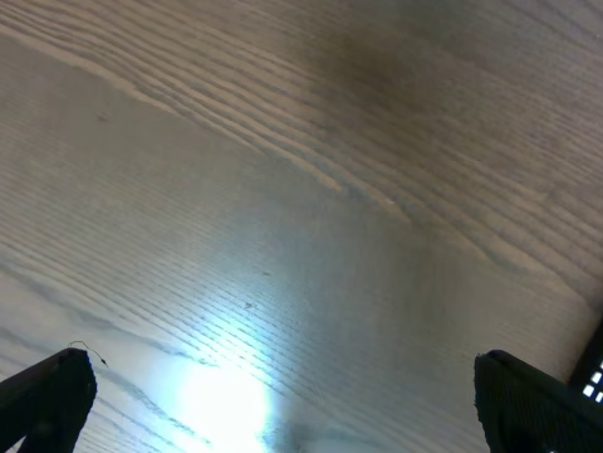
Compute the norm of the vector from the spot at (81, 146) to the spot at (130, 74). In centimetres, please. Reply in plain English. It's about 7.6 cm.
I want to know how far the spot at (575, 354) is from the camera. In centimetres, please. Reply in plain English. 35.5 cm, roughly.
Quick one: depth of the spot at (241, 286), in centimetres? Reply in plain English. About 35.0 cm.
The spot at (82, 161) is how far from the camera, in centimetres? Reply in plain English. It's roughly 34.5 cm from the lens.
